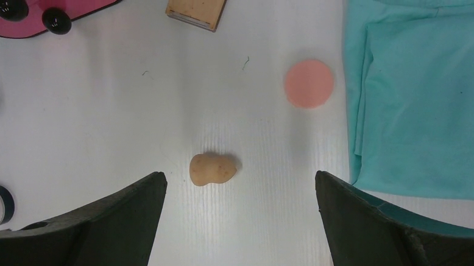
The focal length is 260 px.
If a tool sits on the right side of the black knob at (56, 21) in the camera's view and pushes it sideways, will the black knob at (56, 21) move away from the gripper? Yes
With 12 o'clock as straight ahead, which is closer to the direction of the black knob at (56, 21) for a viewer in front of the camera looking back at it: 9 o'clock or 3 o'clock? 3 o'clock
